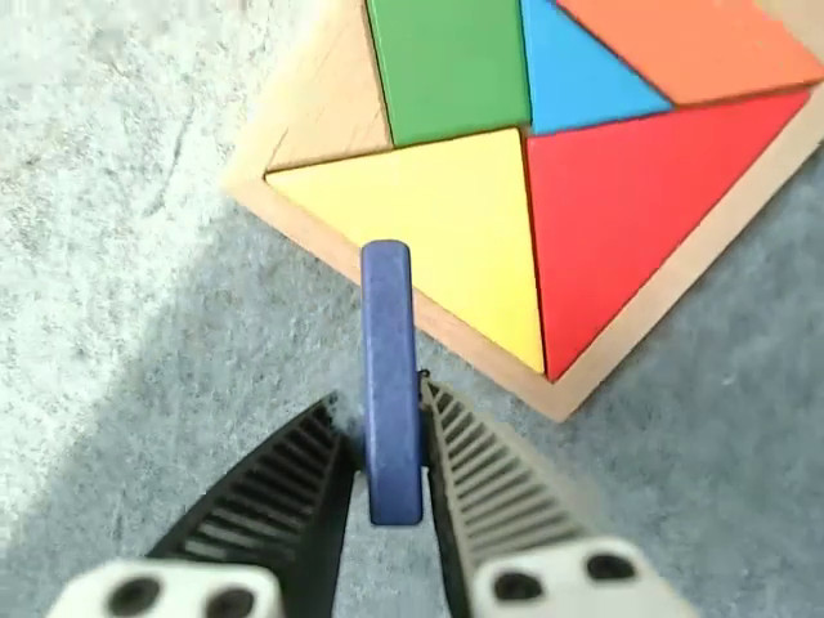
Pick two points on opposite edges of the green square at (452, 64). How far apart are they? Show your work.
True size ≈ 3.5 cm
Edge pixels: (380, 73), (524, 56)
Size in the image = √((524 − 380)² + (73 − 56)²) = 145 px
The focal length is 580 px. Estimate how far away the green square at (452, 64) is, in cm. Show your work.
Distance = focal length × true size / size in the image = 580 × 3.5 / 145 = 14.0 cm
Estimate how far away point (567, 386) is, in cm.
17.3
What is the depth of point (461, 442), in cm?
10.6
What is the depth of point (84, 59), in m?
0.16
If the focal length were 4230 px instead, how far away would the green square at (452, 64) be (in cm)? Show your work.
Distance = focal length × true size / size in the image = 4230 × 3.5 / 145 = 102.1 cm
